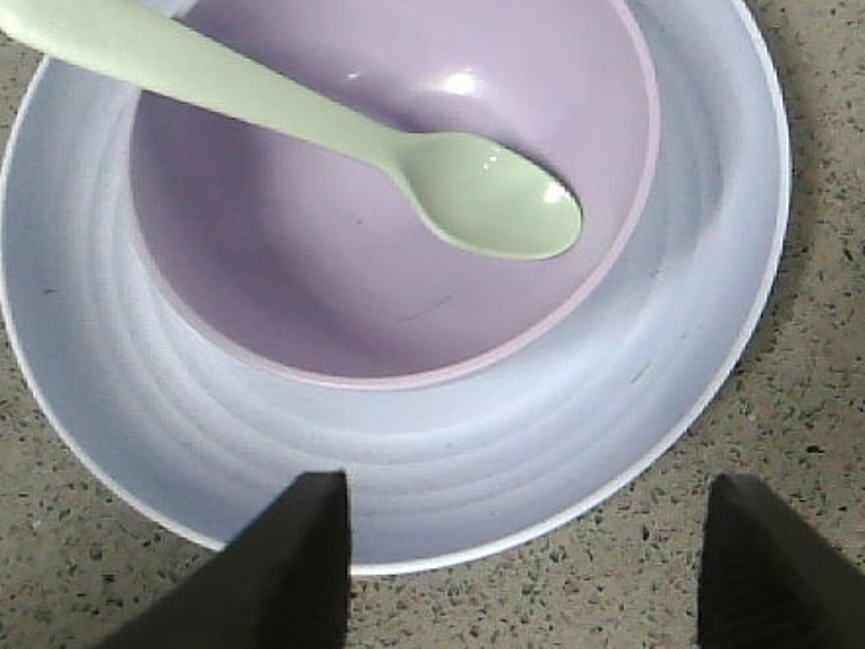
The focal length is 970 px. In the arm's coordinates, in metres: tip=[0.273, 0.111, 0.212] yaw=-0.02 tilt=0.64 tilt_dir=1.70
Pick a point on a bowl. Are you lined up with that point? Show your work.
Bowl: at (430, 14)
Going straight down, the gripper lands at: (581, 555)
Offset right in the picture ~ -0.044 m
Offset up in the picture ~ 0.153 m
Picture right, in the arm's axes = (cos(yaw), sin(yaw)) = (cos(-0.02), sin(-0.02)) = (1.000, -0.020)
Picture up, in the arm's axes = (-sin(yaw), cos(yaw)) = (0.020, 1.000)
Move = offset right * picture right + offset up * picture up = -0.044 * (1.000, -0.020) + 0.153 * (0.020, 1.000) = (-0.041, 0.154) m
Goal = tip + move = (0.273, 0.111) + (-0.041, 0.154) = (0.232, 0.265) m
Distance to move = sqrt((-0.041)**2 + 0.154**2) = 0.159 m
Lined up (within 0.02 m)? 0.159 >= 0.02, so no
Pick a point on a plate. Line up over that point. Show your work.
Plate: at (469, 465)
Going straight down, the gripper lands at: (581, 555)
Offset right in the picture ~ -0.028 m
Offset up in the picture ~ 0.021 m
Picture right, in the arm's axes = (cos(yaw), sin(yaw)) = (cos(-0.02), sin(-0.02)) = (1.000, -0.020)
Picture up, in the arm's axes = (-sin(yaw), cos(yaw)) = (0.020, 1.000)
Move = offset right * picture right + offset up * picture up = -0.028 * (1.000, -0.020) + 0.021 * (0.020, 1.000) = (-0.028, 0.022) m
Goal = tip + move = (0.273, 0.111) + (-0.028, 0.022) = (0.245, 0.133) m
Distance to move = sqrt((-0.028)**2 + 0.022**2) = 0.036 m
Lined up before moving (within 0.02 m)? 0.036 >= 0.02, so no
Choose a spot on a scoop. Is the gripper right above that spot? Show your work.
Scoop: at (487, 200)
Going straight down, the gripper lands at: (581, 555)
Offset right in the picture ~ -0.026 m
Offset up in the picture ~ 0.096 m
Picture right, in the arm's axes = (cos(yaw), sin(yaw)) = (cos(-0.02), sin(-0.02)) = (1.000, -0.020)
Picture up, in the arm's axes = (-sin(yaw), cos(yaw)) = (0.020, 1.000)
Move = offset right * picture right + offset up * picture up = -0.026 * (1.000, -0.020) + 0.096 * (0.020, 1.000) = (-0.024, 0.097) m
Goal = tip + move = (0.273, 0.111) + (-0.024, 0.097) = (0.249, 0.208) m
Distance to move = sqrt((-0.024)**2 + 0.097**2) = 0.100 m
Lined up (within 0.02 m)? 0.100 >= 0.02, so no
